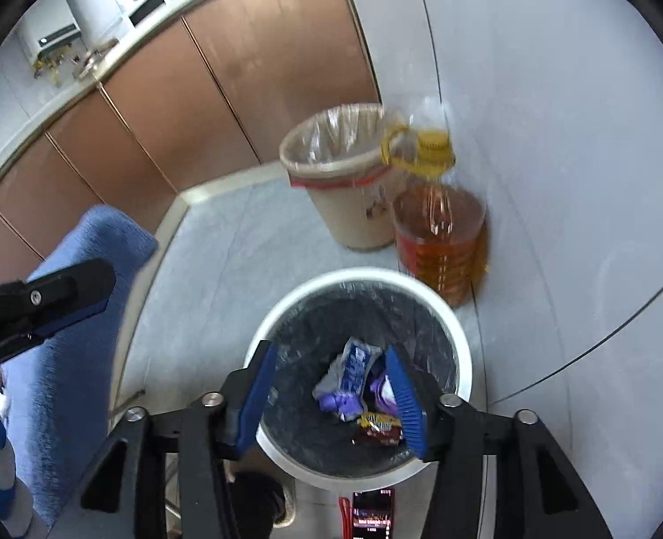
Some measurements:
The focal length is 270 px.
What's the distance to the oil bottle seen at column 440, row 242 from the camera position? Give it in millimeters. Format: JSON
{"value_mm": 373}
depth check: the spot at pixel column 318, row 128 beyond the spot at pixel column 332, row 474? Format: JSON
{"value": true}
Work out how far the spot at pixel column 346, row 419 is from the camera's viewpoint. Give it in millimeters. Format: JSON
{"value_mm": 364}
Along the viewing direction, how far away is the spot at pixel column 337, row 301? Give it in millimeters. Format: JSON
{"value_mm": 343}
